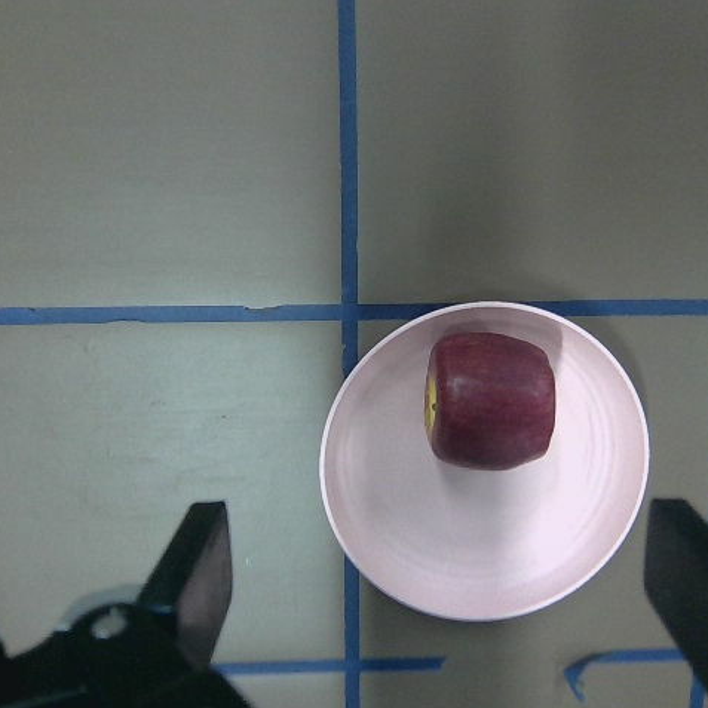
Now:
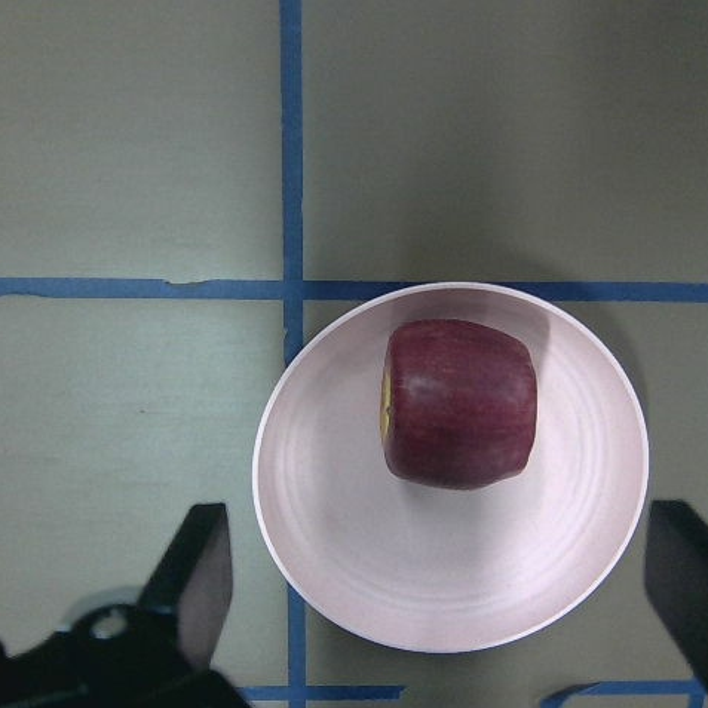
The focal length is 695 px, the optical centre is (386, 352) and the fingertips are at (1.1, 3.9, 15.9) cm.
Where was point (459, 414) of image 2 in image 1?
[494, 405]
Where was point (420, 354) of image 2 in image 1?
[460, 358]
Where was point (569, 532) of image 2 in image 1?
[584, 512]
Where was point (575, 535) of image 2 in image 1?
[589, 515]
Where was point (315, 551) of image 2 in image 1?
[369, 533]
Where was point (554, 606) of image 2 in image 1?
[573, 577]
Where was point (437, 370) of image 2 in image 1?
[474, 370]
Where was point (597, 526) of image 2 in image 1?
[607, 507]
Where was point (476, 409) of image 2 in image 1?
[508, 401]
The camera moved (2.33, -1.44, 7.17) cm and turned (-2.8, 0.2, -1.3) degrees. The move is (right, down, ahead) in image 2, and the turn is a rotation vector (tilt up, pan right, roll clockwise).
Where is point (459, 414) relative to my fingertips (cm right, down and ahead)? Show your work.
In image 1: (494, 405)
Lens distortion: small
Corrected for the turn = (494, 405) rotated by (2.8, -0.2, 1.3) degrees = (490, 373)
Shift in y = 373 - 414 = -41 px
Pixels from centre = 373 - 352 = 21 px
Depth = (focal length × move down - pixels from centre × move ahead) / shift = (695 × (-1.44) - 21 × 7.17) / (-41) = (-1000.8 - 150.57) / (-41) = -1151.37 / (-41) = 28.1 cm
Right of the camera = (x - centre x) × depth / focal length = (459 - 386) × 28.1 / 695 = 3.0 cm
Down from the camera = (y - centre y) × depth / focal length = (414 - 352) × 28.1 / 695 = 2.5 cm
Offset = (right, down, depth) - fingertips = (3.0, 2.5, 28.1) - (1.1, 3.9, 15.9) = (1.9, -1.4, 12.2) cm
Between the fingers? no
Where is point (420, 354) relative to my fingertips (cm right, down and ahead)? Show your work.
In image 1: (460, 358)
Lens distortion: small
Corrected for the turn = (460, 358) rotated by (2.8, -0.2, 1.3) degrees = (458, 326)
Shift in x = 458 - 420 = 38 px
Pixels from centre = 458 - 386 = 72 px
Depth = (focal length × move right - pixels from centre × move ahead) / shift = (695 × 2.33 - 72 × 7.17) / 38 = (1619.35 - 516.24) / 38 = 1103.11 / 38 = 29.0 cm
Right of the camera = (x - centre x) × depth / focal length = (420 - 386) × 29.0 / 695 = 1.4 cm
Down from the camera = (y - centre y) × depth / focal length = (354 - 352) × 29.0 / 695 = 0.1 cm
Offset = (right, down, depth) - fingertips = (1.4, 0.1, 29.0) - (1.1, 3.9, 15.9) = (0.3, -3.8, 13.1) cm
Between the fingers? no
